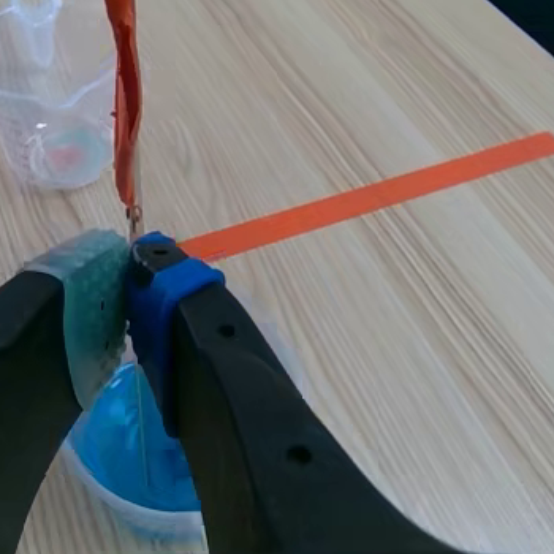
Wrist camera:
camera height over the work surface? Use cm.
30.6
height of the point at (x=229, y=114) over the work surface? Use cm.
0.0
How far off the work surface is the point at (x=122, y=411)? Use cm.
2.1
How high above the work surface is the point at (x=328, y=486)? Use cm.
24.1
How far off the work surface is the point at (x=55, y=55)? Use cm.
4.8
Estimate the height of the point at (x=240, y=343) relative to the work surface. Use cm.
22.6
